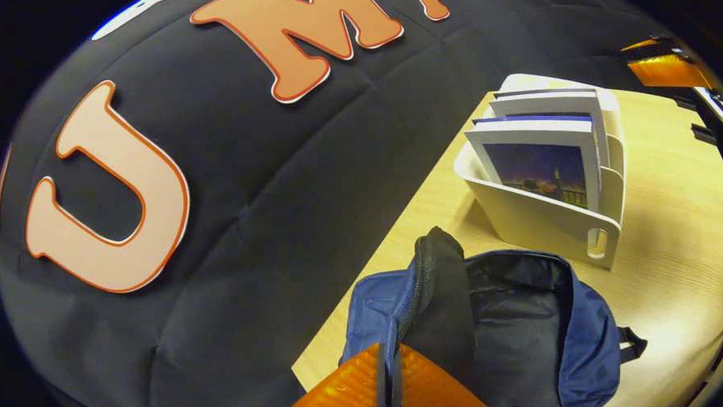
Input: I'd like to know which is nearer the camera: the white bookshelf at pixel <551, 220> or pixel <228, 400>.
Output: The white bookshelf at pixel <551, 220>
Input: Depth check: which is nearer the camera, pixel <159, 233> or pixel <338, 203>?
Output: Pixel <159, 233>
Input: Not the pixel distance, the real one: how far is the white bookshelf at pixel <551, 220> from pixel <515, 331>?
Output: About 173 millimetres
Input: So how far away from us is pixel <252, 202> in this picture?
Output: About 381 millimetres
